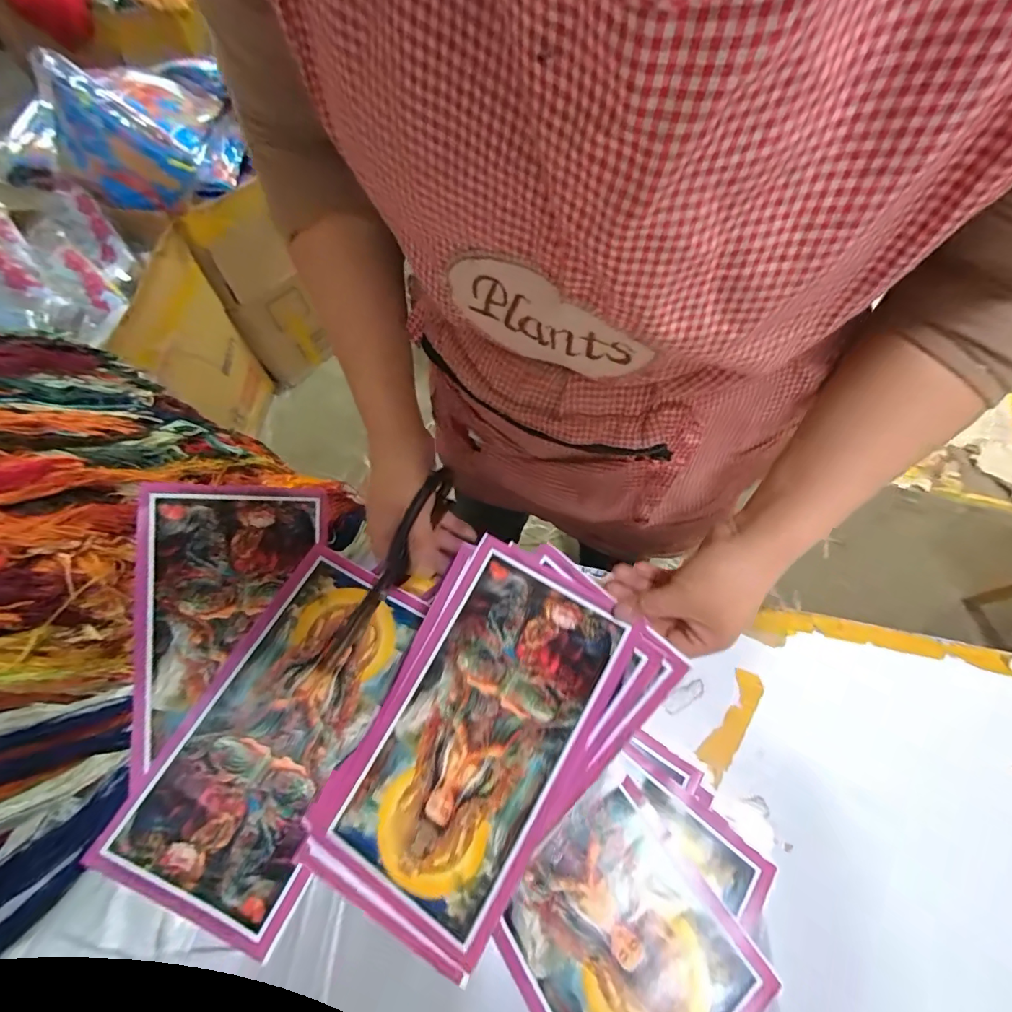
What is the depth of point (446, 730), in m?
0.360
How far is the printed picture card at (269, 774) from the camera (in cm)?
38.8
